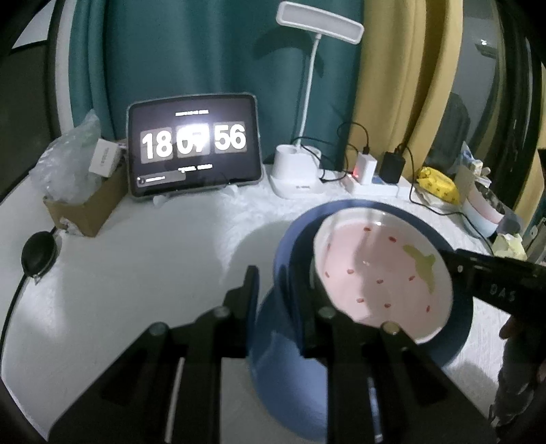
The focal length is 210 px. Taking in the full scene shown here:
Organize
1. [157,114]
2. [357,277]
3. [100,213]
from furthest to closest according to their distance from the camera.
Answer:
[157,114]
[100,213]
[357,277]

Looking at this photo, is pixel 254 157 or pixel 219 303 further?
pixel 254 157

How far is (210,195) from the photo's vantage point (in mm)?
356

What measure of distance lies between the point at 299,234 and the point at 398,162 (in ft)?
1.22

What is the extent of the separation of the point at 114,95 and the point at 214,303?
0.47 meters

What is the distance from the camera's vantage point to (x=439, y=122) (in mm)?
354

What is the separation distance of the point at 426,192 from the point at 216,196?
501 millimetres

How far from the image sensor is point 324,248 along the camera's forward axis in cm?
14.4

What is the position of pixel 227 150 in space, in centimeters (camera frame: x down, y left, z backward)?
(-12.5, 7.9, -35.6)

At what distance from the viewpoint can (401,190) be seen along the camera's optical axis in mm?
423

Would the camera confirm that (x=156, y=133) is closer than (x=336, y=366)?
No

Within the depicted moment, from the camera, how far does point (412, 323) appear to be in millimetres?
111

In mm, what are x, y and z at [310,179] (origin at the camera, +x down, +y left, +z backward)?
(-81, -77, -407)

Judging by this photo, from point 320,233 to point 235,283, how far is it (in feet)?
0.42

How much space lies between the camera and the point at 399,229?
0.16m

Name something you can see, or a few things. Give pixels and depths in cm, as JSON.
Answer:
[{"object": "blue bowl", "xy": [290, 246], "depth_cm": 14.4}]

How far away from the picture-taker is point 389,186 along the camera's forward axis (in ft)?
1.36

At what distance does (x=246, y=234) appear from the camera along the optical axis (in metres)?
0.29
